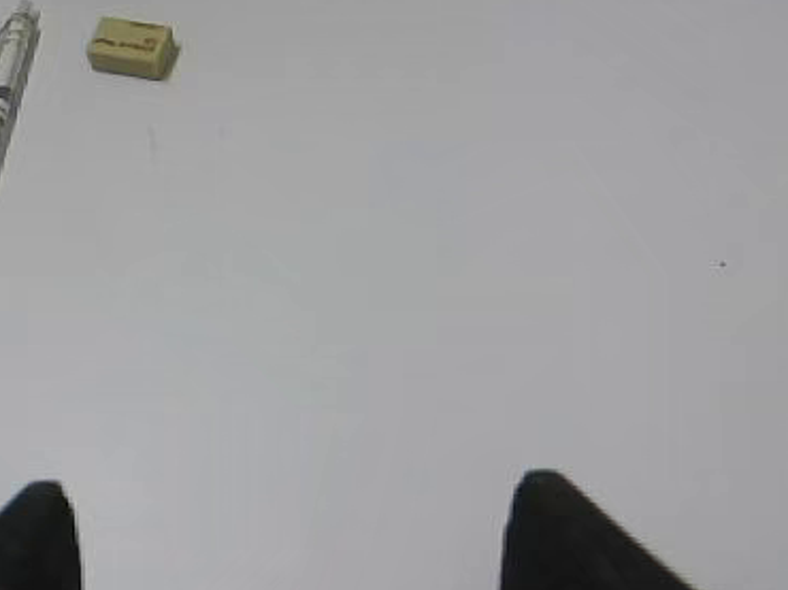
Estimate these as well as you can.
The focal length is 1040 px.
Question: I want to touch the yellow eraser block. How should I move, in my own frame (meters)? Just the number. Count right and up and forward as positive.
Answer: (-0.062, 0.005, 0.343)

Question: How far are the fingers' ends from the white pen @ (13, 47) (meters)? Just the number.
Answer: 0.377

